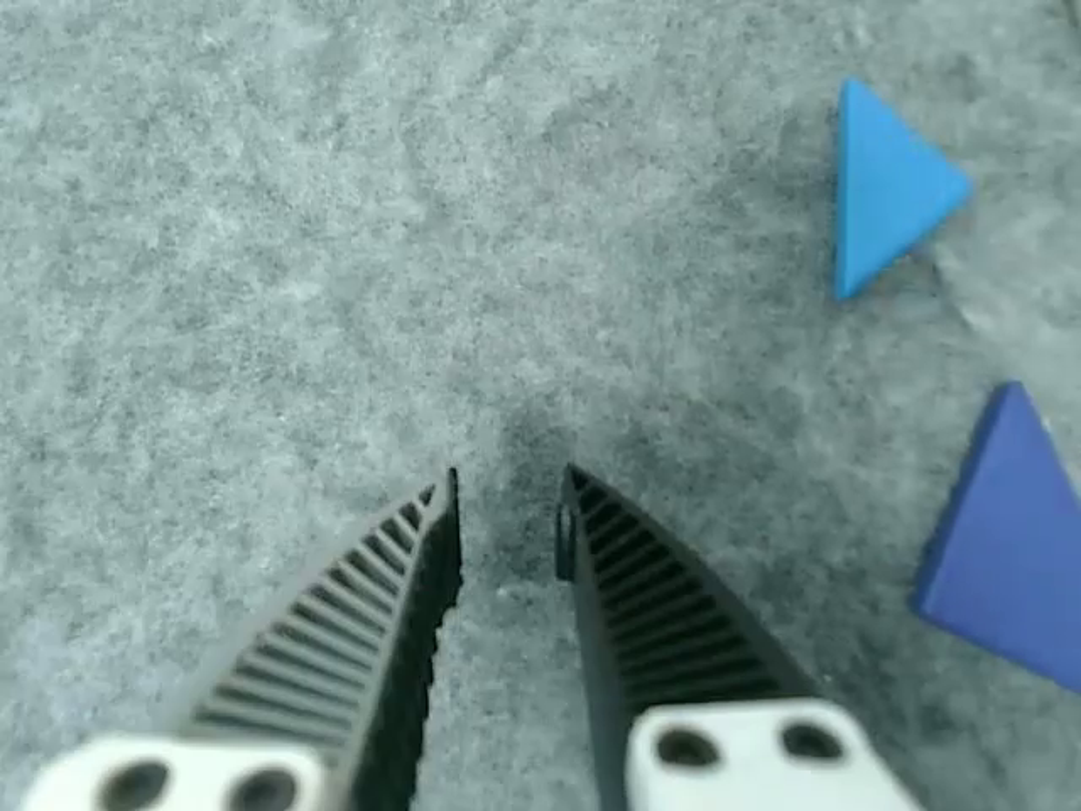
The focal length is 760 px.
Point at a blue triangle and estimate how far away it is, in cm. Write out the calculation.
Position in the image: (899, 186)
Opposite edges: (839, 189), (970, 192)
Size in the image = sqrt((970 - 839)^2 + (192 - 189)^2) = 131 px
Physical size ≈ 2.5 cm
Depth = focal length * physical size / size in the image = 760 * 2.5 / 131 = 14.5 cm
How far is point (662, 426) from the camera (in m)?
0.152
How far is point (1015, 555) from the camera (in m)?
0.135
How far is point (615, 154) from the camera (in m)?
0.165
